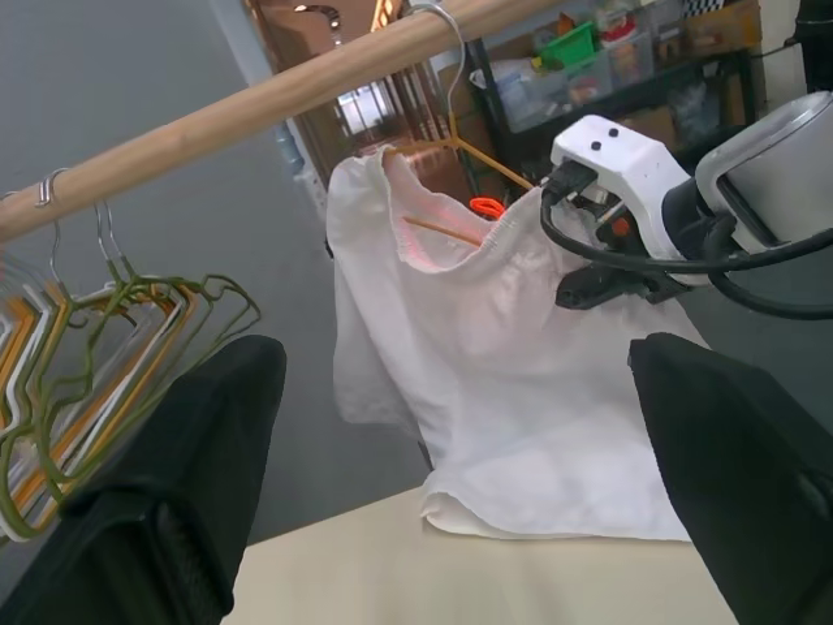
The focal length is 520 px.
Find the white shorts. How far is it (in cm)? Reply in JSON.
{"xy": [495, 392], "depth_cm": 42.0}
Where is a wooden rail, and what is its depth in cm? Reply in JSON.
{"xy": [236, 117], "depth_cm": 32.5}
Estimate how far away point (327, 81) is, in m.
0.323
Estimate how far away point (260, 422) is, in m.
0.085
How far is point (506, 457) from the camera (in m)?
0.397
